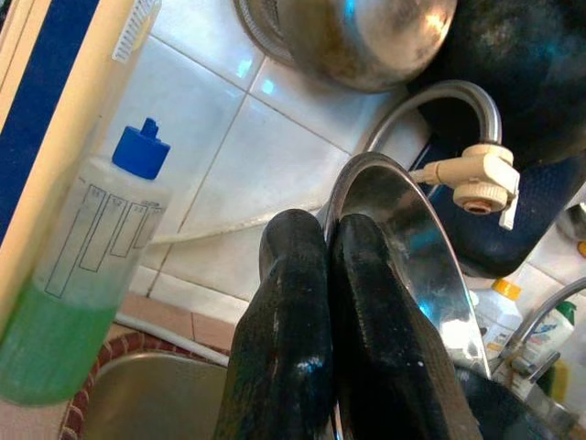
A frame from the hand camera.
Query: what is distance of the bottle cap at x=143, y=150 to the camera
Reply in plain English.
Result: The depth of the bottle cap at x=143, y=150 is 23.5 centimetres.
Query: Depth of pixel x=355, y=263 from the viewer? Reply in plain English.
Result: The z-distance from the camera to pixel x=355, y=263 is 7.6 centimetres.
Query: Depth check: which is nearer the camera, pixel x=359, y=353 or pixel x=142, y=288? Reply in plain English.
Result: Of pixel x=359, y=353 and pixel x=142, y=288, the one in front from the camera's view is pixel x=359, y=353.
